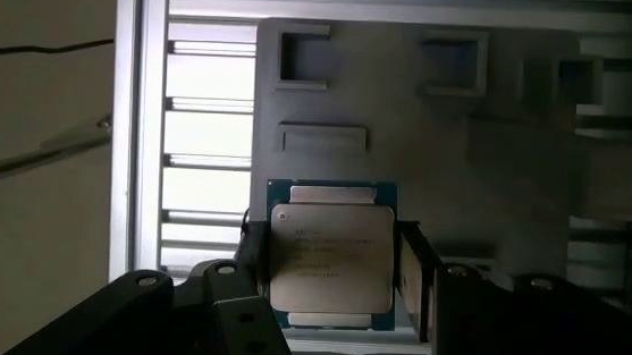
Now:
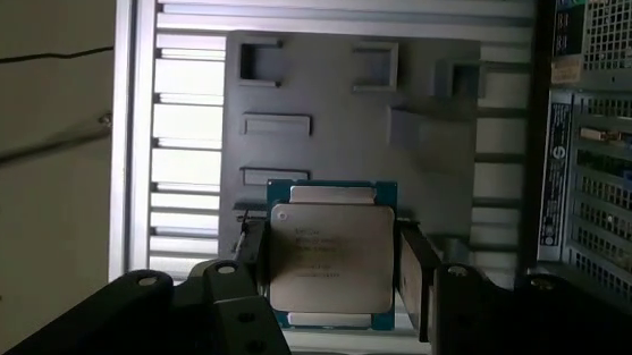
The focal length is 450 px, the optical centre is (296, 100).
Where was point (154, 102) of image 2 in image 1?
[166, 109]
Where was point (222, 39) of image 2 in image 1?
[253, 28]
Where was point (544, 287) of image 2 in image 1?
on the gripper
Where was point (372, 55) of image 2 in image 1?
[444, 49]
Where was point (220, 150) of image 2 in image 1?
[249, 169]
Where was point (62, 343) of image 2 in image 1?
on the gripper
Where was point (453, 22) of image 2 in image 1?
[544, 8]
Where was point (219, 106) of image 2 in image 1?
[248, 113]
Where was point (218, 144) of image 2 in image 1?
[247, 162]
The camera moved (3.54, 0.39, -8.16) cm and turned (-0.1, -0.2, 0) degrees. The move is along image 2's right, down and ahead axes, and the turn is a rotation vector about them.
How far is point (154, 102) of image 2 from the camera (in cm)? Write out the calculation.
Match in image 1: (166, 109)
Lens distortion: small
With the camera's turn undone = (166, 109) rotated by (0.1, 0.2, 0) degrees = (168, 108)
Disparity in x = 168 - 154 = 14 px
Pixels from centre = 168 - 296 = -128 px
Depth = (focal length · move right - pixels from centre · move ahead) / disparity = (450 · 3.54 - (-128) · (-8.16)) / 14 = (1593 - 1044.48) / 14 = 548.52 / 14 = 39.2 cm
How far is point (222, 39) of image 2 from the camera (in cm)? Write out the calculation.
Match in image 1: (253, 28)
Lens distortion: small
With the camera's turn undone = (253, 28) rotated by (0.1, 0.2, 0) degrees = (255, 27)
Disparity in x = 255 - 222 = 33 px
Pixels from centre = 255 - 296 = -41 px
Depth = (focal length · move right - pixels from centre · move ahead) / disparity = (450 · 3.54 - (-41) · (-8.16)) / 33 = (1593 - 334.56) / 33 = 1258.44 / 33 = 38.1 cm
